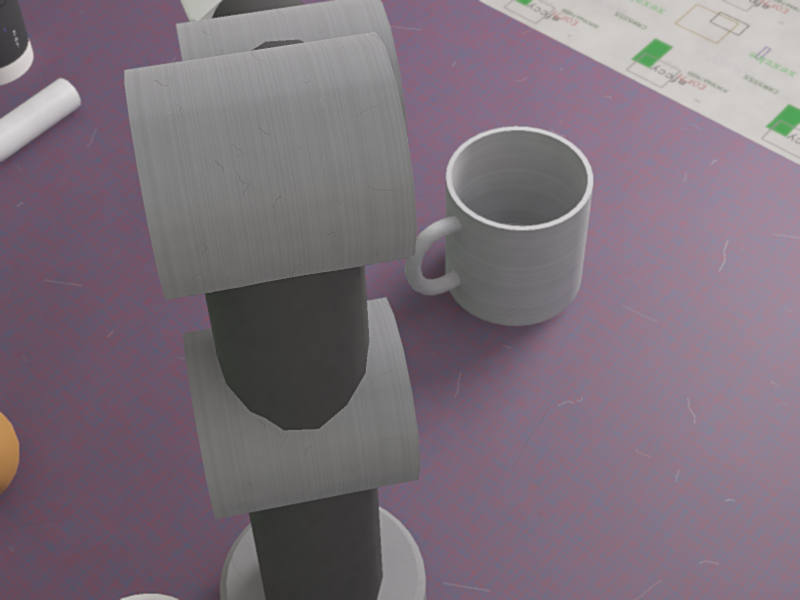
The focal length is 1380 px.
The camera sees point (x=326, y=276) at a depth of 20.2 in.
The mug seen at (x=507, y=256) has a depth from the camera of 33.1 in.
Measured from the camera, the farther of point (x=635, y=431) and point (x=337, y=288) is point (x=635, y=431).
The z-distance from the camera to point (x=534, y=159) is 35.2 in.
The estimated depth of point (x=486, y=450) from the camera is 32.6 in.
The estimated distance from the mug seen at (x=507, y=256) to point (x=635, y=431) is 5.2 in.
